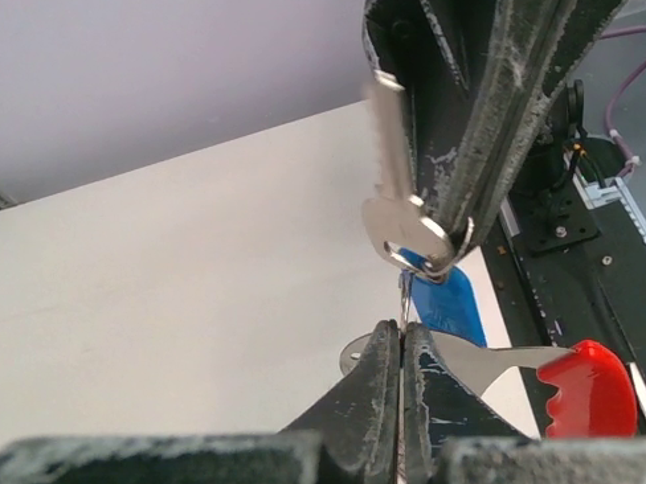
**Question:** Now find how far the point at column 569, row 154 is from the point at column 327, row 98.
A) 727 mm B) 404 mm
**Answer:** B

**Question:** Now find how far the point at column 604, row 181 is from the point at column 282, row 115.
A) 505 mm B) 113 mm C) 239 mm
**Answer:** A

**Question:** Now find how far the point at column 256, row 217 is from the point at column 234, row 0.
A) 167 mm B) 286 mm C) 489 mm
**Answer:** B

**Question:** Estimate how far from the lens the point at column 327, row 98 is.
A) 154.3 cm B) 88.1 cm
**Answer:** B

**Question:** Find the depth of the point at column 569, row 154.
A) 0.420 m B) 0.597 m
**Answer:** B

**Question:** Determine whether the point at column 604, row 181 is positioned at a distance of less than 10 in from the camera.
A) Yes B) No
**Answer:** B

